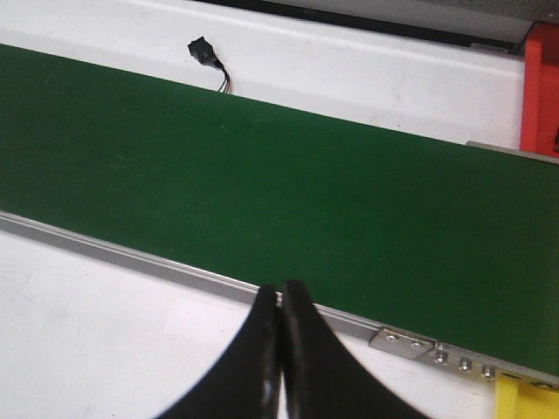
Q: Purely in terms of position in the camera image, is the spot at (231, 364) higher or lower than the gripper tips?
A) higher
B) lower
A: B) lower
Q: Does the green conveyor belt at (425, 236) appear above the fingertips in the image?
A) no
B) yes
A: B) yes
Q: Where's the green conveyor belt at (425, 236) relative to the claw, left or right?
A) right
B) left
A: A) right
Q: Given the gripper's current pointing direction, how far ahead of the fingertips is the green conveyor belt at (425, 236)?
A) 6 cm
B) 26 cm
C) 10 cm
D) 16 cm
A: D) 16 cm
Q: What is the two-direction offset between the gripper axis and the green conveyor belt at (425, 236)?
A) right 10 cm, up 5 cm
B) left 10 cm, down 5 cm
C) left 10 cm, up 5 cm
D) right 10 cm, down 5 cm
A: D) right 10 cm, down 5 cm
